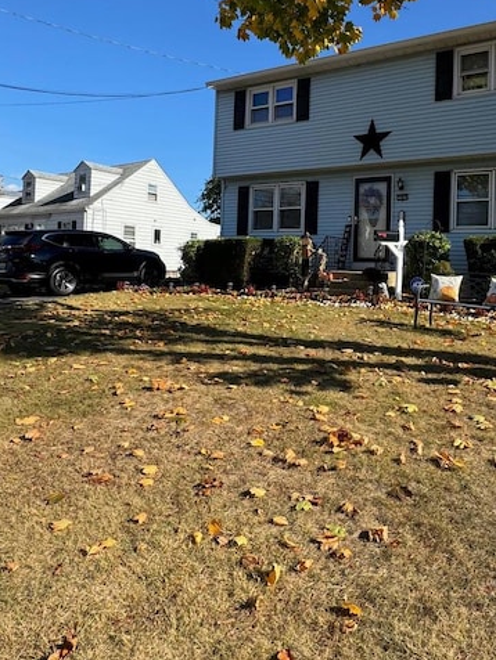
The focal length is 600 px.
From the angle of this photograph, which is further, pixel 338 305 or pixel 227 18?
pixel 338 305

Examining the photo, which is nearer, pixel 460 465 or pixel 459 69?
pixel 460 465

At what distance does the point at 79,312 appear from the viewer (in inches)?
402

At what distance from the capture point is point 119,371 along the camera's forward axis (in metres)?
6.18

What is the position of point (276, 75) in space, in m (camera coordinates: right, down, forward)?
(0.85, -7.71, 17.47)

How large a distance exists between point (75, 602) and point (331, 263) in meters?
14.2

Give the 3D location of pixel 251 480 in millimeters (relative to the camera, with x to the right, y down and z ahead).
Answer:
(38, 889, 3783)

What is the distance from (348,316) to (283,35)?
4.50m

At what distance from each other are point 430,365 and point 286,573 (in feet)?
13.4

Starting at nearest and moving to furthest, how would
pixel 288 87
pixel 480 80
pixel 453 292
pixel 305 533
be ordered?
pixel 305 533 → pixel 453 292 → pixel 480 80 → pixel 288 87

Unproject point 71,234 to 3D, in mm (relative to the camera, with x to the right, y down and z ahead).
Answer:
(-4320, -2438, 15416)

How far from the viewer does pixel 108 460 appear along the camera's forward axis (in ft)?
13.6

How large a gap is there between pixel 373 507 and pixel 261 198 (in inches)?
638

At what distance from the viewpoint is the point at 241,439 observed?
4.41m

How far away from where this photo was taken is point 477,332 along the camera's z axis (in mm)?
8452

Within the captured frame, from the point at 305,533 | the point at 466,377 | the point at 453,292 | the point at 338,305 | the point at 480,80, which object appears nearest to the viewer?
the point at 305,533

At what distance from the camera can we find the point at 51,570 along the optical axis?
2.97 meters

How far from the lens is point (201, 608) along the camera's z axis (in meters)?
2.68

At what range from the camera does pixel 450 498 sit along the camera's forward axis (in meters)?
3.51

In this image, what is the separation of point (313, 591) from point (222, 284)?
13022 millimetres

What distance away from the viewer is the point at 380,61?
50.9 feet

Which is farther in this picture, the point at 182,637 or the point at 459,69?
the point at 459,69

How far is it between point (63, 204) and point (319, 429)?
114 ft
